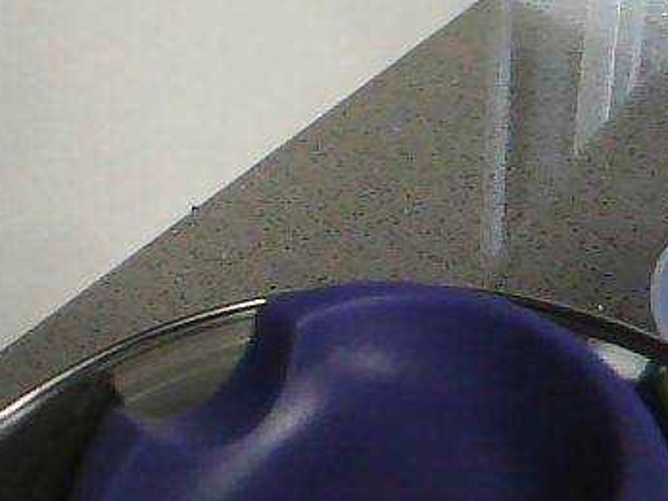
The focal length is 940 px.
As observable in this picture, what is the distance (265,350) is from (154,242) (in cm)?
37.6

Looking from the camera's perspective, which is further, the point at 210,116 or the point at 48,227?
the point at 210,116

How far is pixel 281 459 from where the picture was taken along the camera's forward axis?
0.096 meters

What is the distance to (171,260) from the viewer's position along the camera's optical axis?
458 mm

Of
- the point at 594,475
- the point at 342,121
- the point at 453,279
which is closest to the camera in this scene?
the point at 594,475

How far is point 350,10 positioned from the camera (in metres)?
0.575

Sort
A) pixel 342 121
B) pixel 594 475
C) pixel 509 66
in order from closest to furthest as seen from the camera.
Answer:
pixel 594 475
pixel 342 121
pixel 509 66

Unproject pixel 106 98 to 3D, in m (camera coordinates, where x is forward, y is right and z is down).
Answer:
(0.422, -0.101, -0.068)

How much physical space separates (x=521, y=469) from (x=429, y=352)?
0.016 metres

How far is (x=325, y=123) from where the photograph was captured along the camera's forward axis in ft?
1.858

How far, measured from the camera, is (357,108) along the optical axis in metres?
0.581

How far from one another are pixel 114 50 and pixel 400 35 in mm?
270

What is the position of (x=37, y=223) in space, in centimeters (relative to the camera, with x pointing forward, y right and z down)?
(41.1, -12.6, -1.2)

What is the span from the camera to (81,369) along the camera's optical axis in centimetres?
17.7

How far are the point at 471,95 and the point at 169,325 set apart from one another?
0.440 metres

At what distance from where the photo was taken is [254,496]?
0.093 m

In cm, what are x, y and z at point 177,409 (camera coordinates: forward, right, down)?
(17.4, -2.8, 2.8)

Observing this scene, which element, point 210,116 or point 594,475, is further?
point 210,116

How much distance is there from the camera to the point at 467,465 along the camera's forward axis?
0.096 m

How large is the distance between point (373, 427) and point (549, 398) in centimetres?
1.8

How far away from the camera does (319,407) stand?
0.099m

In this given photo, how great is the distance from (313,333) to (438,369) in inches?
0.55

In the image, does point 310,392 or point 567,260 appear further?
point 567,260
